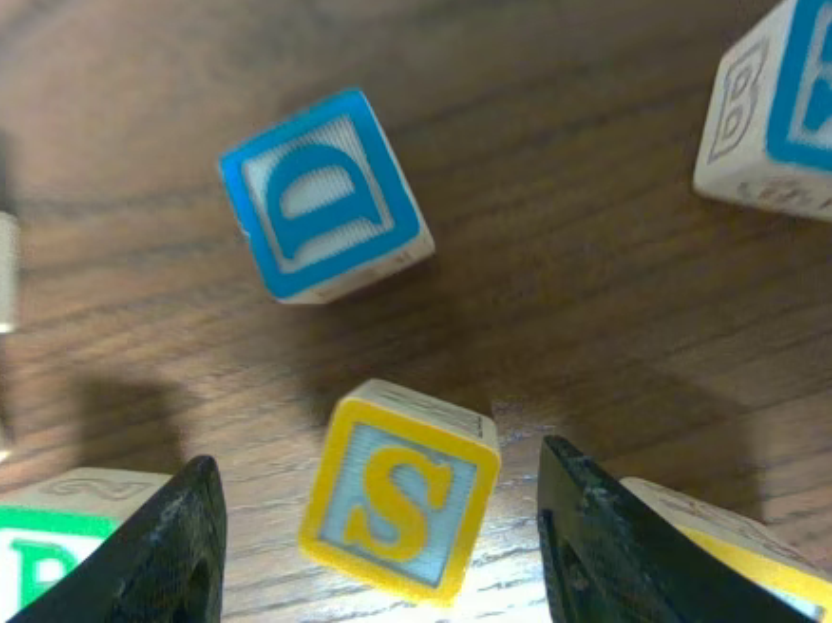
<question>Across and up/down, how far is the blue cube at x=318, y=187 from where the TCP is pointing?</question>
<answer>left by 0.8 centimetres; up by 4.0 centimetres</answer>
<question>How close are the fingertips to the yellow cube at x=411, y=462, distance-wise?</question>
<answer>about 1.4 centimetres</answer>
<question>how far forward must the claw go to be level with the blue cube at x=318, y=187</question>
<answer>about 3.7 centimetres</answer>
